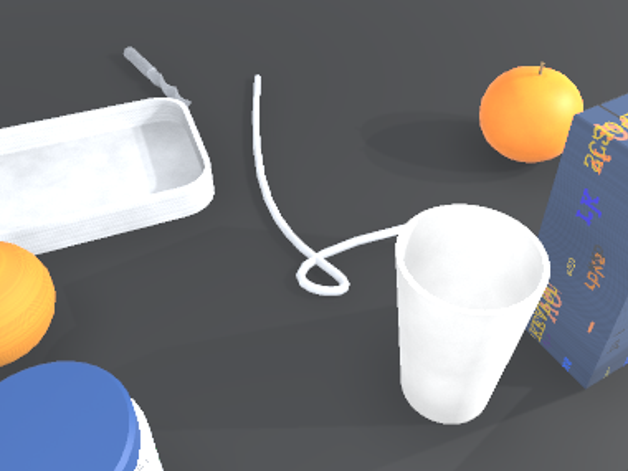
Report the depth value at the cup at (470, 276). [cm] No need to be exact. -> roughly 37 cm
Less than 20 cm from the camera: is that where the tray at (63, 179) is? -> no
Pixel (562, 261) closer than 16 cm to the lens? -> no
